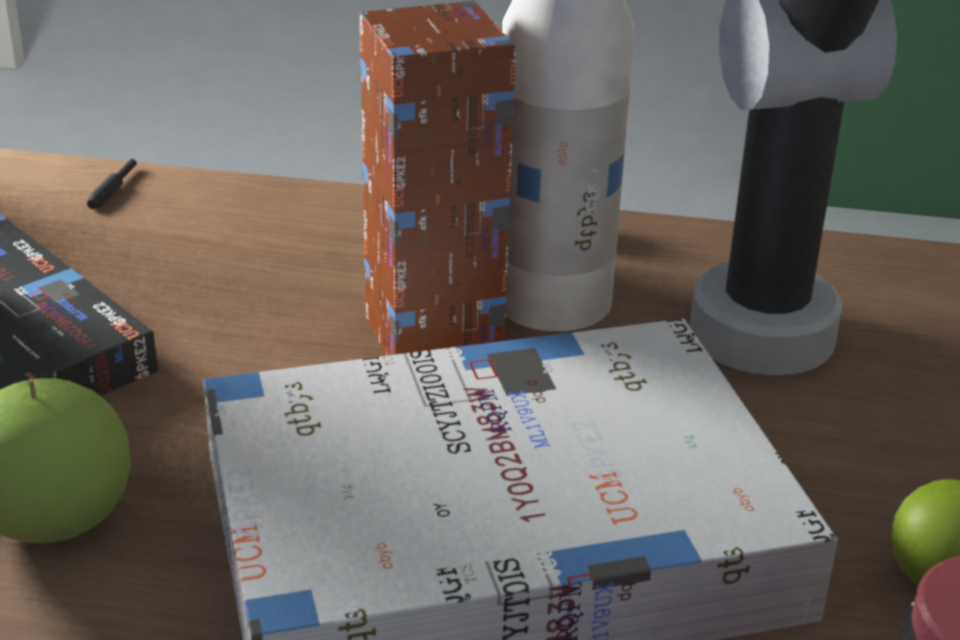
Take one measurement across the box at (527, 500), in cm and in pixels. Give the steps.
Physical span ≈ 27.3 cm
Endpoints: (225, 538), (787, 468)
Span in the image = √((787 − 225)² + (538 − 468)²) = 566 px
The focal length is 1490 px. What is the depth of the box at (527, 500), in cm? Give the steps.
Depth = focal length × physical span / span in the image = 1490 × 27.3 / 566 = 71.9 cm
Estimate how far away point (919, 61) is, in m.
2.526
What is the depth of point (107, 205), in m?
1.053
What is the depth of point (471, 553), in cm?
67.5
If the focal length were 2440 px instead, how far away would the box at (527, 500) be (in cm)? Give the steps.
Depth = focal length × physical span / span in the image = 2440 × 27.3 / 566 = 117.7 cm
